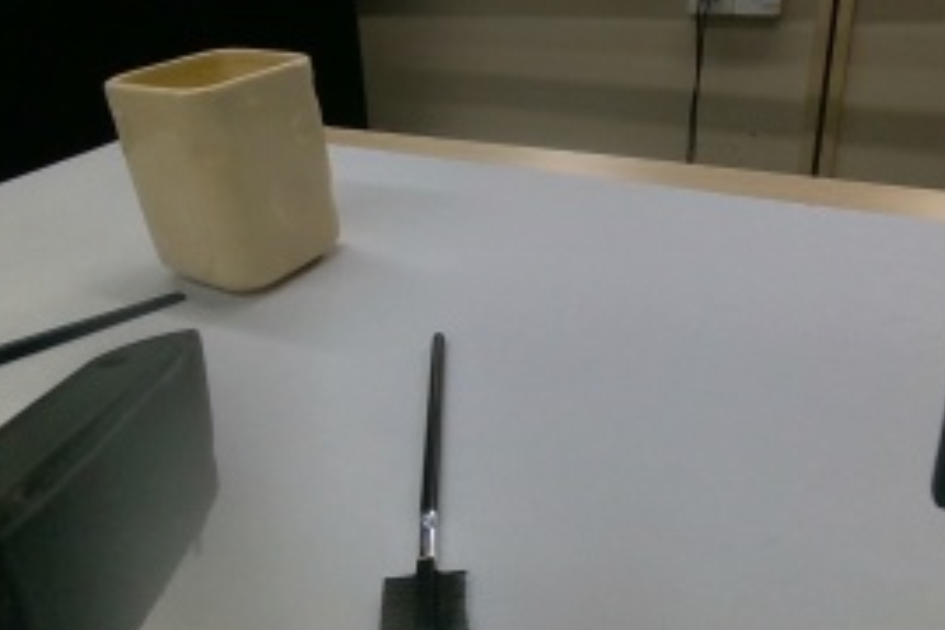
width of the cup at <218, 124>: 9.8 cm
the cup at <218, 124> range from camera: 35.4 cm
